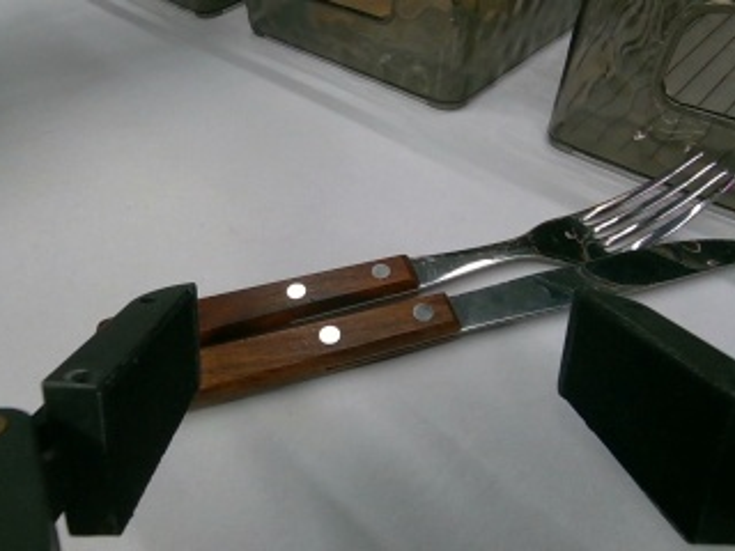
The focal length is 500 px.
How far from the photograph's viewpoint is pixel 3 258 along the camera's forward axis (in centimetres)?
17.6

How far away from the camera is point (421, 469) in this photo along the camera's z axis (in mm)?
124

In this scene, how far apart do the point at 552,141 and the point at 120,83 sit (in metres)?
0.22

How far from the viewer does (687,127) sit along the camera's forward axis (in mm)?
172

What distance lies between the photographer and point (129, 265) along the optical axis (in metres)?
0.17

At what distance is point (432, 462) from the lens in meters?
0.13

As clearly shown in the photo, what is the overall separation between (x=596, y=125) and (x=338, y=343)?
0.431 ft

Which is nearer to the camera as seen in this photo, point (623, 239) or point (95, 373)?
point (95, 373)

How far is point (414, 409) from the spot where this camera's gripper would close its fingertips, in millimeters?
39

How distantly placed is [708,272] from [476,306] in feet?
0.25

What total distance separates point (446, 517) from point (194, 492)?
6.2 cm

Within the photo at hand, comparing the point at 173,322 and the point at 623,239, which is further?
the point at 623,239

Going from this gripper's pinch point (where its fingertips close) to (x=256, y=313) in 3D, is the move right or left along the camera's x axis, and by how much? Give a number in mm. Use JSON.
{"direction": "left", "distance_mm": 33}

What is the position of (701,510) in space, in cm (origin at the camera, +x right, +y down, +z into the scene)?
(4.3, 3.1, 6.8)

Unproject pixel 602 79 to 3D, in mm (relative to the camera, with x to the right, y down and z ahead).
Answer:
(82, -69, 181)

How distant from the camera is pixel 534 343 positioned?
0.486 ft

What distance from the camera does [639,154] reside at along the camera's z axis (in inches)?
7.41

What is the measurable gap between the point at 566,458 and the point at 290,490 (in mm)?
68

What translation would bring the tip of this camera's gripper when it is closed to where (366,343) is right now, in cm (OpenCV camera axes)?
(-0.1, 1.2, 2.6)

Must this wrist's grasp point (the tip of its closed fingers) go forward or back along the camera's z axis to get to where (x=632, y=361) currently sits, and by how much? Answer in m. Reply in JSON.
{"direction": "back", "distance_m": 0.033}

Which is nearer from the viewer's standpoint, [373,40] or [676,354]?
[676,354]

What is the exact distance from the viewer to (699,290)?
160mm

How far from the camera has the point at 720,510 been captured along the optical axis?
67mm

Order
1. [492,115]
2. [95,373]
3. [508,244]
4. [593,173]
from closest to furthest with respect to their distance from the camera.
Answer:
[95,373]
[508,244]
[593,173]
[492,115]

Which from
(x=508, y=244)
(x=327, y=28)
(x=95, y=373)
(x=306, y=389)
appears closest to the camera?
(x=95, y=373)

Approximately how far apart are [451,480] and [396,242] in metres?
0.08

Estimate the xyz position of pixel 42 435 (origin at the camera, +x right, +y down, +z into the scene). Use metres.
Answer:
(-0.041, 0.020, 0.060)
